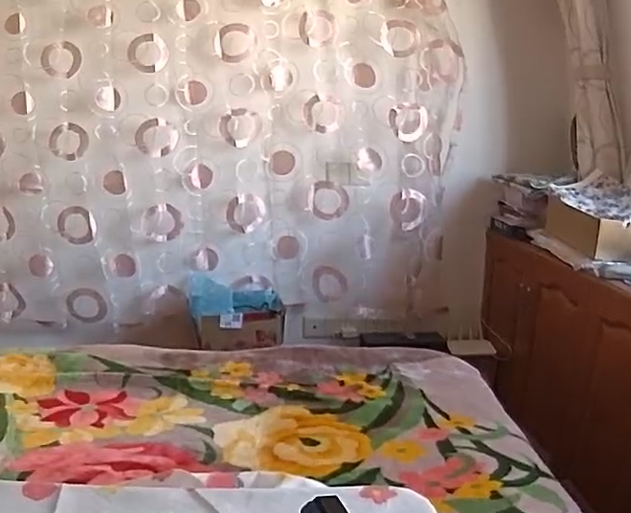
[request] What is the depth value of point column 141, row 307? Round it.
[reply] 2.1 m
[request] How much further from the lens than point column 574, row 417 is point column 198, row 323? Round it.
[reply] 0.3 m
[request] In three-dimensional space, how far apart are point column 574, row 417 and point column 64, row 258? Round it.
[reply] 1.8 m
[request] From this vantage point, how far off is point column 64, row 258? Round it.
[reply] 2.0 m
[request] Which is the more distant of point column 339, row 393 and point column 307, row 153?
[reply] Point column 307, row 153
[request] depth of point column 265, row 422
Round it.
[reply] 1.2 m
